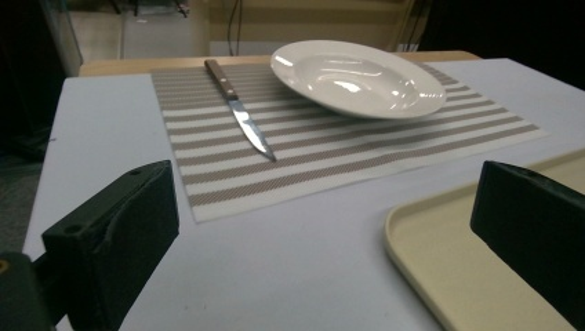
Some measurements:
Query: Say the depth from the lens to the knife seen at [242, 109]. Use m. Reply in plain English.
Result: It's roughly 0.32m from the lens.
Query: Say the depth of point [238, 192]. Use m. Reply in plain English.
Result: It's roughly 0.23m from the lens.
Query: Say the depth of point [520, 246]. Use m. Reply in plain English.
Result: It's roughly 0.08m from the lens.
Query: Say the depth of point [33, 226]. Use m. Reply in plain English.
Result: It's roughly 0.19m from the lens.
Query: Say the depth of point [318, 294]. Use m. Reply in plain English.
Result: It's roughly 0.18m from the lens.
